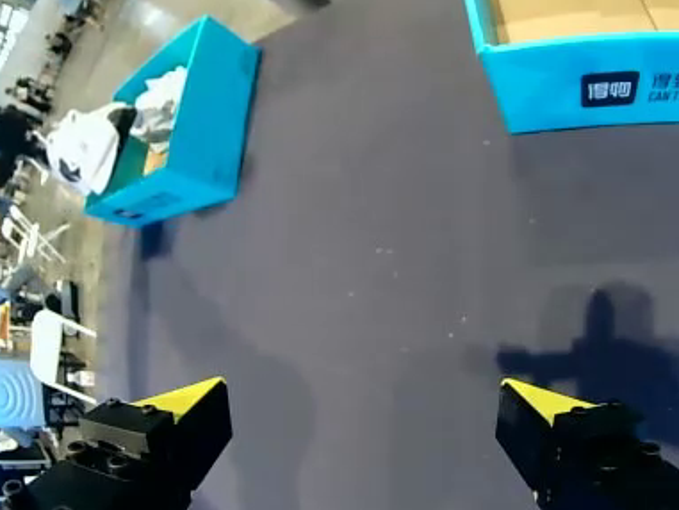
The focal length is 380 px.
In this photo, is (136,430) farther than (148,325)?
No

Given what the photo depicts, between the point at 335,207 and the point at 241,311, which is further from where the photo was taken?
the point at 241,311

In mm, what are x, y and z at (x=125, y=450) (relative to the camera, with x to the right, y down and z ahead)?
(-50, 45, 68)

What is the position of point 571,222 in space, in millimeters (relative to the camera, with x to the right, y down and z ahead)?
(222, -31, 311)

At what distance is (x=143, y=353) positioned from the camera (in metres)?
0.679

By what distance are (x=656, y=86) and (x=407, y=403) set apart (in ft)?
1.319

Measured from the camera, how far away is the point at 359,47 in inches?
19.54

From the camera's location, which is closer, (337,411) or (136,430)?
(136,430)

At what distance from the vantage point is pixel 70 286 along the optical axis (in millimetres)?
2914

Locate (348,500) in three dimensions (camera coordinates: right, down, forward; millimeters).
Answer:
(6, 300, 389)

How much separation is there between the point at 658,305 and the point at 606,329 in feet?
0.190

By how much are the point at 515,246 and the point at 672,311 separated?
0.176 metres

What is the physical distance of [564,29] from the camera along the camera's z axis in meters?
0.328

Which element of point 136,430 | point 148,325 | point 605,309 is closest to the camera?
point 136,430

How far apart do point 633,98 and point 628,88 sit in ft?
0.066

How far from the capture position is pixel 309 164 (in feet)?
1.655

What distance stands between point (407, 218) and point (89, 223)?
361.3 cm

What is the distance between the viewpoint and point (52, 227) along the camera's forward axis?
3879mm

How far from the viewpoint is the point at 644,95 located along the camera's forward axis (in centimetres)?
23.3

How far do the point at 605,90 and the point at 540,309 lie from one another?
8.44 inches

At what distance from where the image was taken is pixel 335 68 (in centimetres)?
51.3

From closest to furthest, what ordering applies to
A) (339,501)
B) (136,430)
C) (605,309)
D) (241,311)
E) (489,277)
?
(136,430)
(605,309)
(489,277)
(339,501)
(241,311)

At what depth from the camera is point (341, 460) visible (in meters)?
0.403
